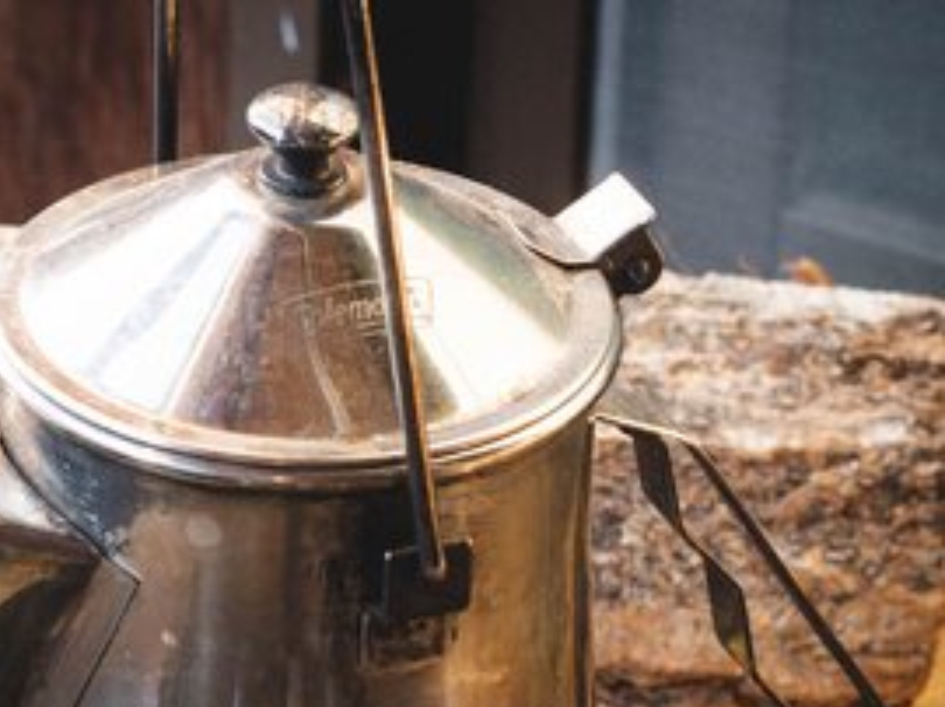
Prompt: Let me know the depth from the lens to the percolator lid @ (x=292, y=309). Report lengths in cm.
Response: 90.6 centimeters

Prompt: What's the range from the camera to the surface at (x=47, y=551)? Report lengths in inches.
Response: 36.5 inches

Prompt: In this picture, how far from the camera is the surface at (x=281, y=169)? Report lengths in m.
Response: 0.922 meters

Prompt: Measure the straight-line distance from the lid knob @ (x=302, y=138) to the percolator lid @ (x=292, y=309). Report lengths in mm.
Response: 39 millimeters

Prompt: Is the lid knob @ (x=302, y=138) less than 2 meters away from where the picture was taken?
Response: Yes

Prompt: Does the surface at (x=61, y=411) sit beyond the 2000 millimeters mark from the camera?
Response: No

